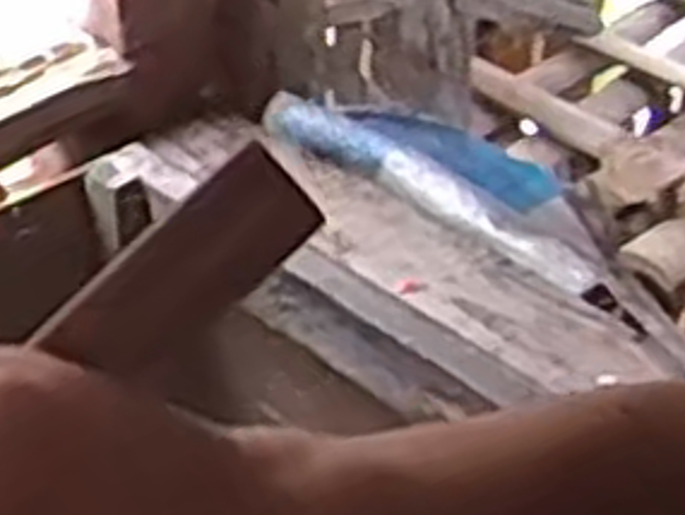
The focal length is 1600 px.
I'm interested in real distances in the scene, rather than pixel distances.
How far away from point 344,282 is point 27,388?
0.564m

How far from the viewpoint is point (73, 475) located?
9.77 inches

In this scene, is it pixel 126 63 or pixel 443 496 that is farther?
pixel 126 63

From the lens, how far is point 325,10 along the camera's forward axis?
1.032 m

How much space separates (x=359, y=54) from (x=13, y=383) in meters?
0.801

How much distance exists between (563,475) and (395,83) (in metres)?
0.727

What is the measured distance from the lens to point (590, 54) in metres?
1.084

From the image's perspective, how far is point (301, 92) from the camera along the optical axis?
1.074 m

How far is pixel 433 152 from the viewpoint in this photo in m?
1.006

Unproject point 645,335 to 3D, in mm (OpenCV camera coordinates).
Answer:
(168, 43, 902)

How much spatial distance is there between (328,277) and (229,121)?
0.997 ft

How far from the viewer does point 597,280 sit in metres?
0.958

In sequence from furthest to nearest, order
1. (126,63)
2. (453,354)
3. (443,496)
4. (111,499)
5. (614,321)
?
1. (126,63)
2. (614,321)
3. (453,354)
4. (443,496)
5. (111,499)

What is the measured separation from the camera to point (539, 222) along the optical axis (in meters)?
0.977

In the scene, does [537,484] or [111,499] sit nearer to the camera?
[111,499]

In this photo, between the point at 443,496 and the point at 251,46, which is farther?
the point at 251,46

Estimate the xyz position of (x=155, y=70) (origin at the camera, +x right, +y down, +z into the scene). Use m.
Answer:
(-0.126, -0.125, 1.065)

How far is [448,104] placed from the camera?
1.012 m

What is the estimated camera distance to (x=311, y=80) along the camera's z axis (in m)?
1.070

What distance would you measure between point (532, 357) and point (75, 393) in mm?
665

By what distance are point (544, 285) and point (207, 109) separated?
0.289 m

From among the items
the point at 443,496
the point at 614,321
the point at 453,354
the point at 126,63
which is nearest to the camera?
the point at 443,496

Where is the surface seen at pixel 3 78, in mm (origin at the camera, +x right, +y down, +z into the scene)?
(-219, -116, 1020)
